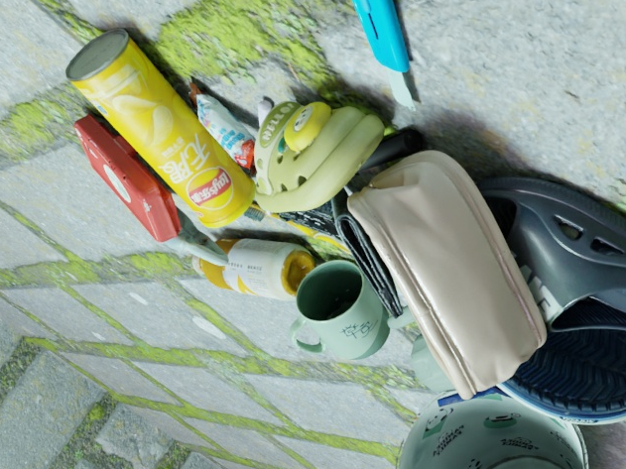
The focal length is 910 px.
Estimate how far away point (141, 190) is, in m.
0.989
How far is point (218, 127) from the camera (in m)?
0.853
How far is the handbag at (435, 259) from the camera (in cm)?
80.2
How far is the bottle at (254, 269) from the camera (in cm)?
110.8
